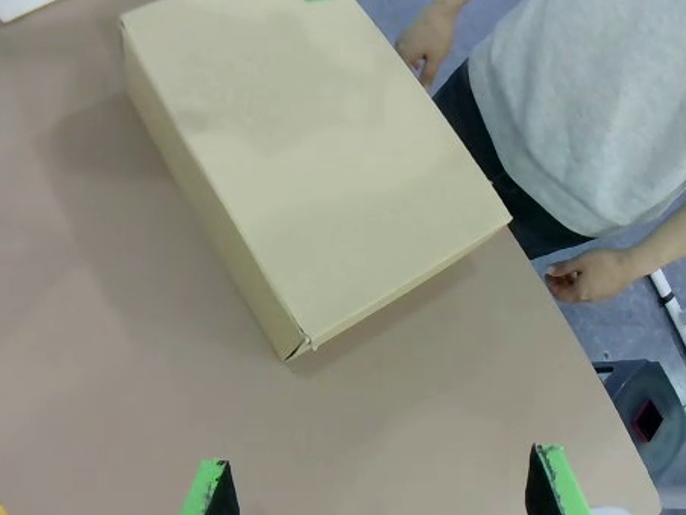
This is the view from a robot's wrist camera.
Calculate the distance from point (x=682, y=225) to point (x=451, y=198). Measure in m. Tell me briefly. Going straight from point (x=682, y=225) to point (x=451, y=198) covers 0.36 m.
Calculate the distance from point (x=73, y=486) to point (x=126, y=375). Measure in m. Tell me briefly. Going straight from point (x=73, y=486) to point (x=126, y=375) covers 0.11 m.
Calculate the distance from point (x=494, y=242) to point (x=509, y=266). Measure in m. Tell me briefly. Going straight from point (x=494, y=242) to point (x=509, y=266) covers 0.03 m.
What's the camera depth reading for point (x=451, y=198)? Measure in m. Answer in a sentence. From the look of it, point (x=451, y=198) is 0.46 m from the camera.
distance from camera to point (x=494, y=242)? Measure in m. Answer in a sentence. From the viewpoint of this photo, point (x=494, y=242) is 0.60 m away.
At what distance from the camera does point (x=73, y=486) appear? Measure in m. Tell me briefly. Measured from the camera, point (x=73, y=486) is 0.42 m away.
